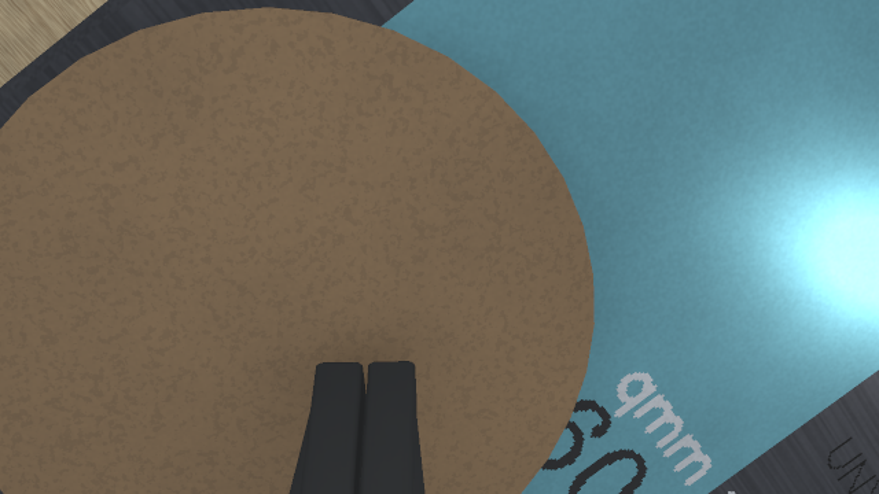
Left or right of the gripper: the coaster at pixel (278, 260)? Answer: Left.
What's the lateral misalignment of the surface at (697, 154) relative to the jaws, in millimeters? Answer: Right 50 millimetres.
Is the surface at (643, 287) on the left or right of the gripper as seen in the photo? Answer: Right.
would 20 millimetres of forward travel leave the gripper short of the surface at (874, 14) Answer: Yes.
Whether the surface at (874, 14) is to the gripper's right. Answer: Yes.
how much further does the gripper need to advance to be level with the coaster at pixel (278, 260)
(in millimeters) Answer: About 9 millimetres.
